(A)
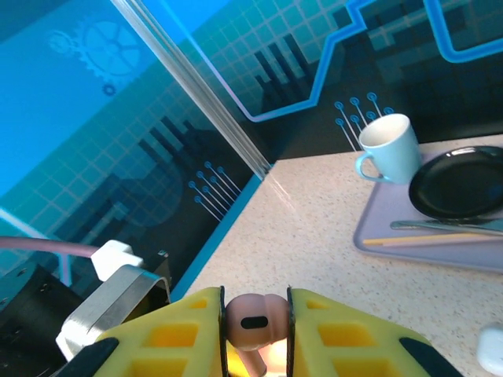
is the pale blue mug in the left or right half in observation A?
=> right
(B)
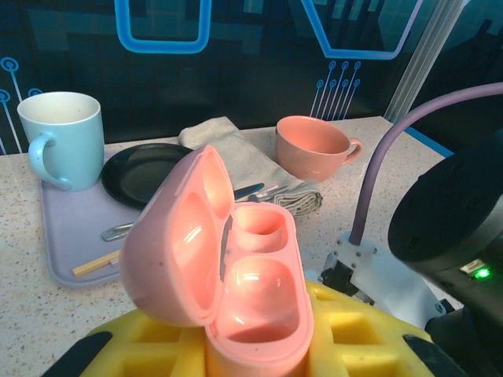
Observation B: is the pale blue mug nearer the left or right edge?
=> left
